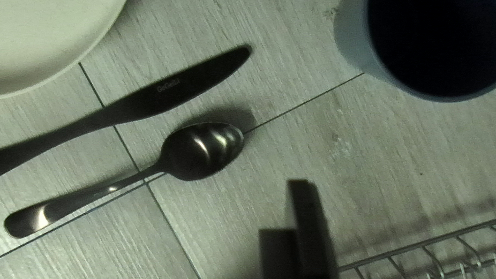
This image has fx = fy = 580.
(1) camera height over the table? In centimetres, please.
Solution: 43.3
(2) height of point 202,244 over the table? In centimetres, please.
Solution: 0.0
